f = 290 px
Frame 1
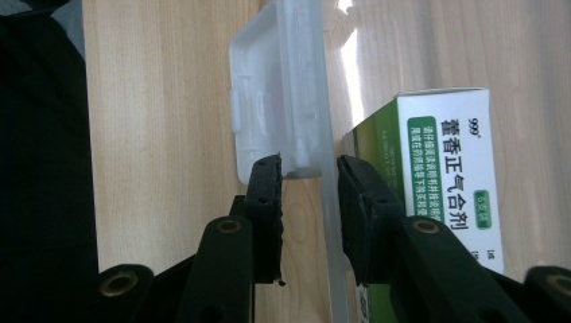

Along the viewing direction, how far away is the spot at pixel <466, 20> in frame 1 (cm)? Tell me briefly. The camera is 18.6 cm from the spot at pixel <466, 20> in frame 1.
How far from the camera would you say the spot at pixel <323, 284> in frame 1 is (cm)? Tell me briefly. 18.1 cm.
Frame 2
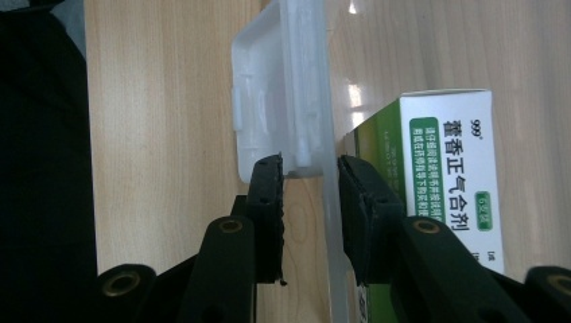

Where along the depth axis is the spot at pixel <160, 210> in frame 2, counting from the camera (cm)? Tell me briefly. Around 18.6 cm.
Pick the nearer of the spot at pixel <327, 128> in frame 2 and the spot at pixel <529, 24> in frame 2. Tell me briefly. The closer one is the spot at pixel <327, 128> in frame 2.
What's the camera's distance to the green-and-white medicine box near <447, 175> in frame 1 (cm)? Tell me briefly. About 9.0 cm from the camera.
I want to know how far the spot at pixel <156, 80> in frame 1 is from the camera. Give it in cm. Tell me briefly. It's about 19.1 cm away.
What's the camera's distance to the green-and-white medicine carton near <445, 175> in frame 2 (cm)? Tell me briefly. About 9.0 cm.
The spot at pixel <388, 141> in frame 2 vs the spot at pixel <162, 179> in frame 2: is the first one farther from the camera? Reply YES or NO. NO
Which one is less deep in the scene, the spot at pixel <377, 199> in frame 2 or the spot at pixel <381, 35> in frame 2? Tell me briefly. The spot at pixel <377, 199> in frame 2.
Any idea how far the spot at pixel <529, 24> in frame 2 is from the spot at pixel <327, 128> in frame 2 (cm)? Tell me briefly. Approximately 19.3 cm.
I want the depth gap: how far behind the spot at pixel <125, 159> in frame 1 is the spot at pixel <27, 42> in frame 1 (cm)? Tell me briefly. It's 8.4 cm deeper.
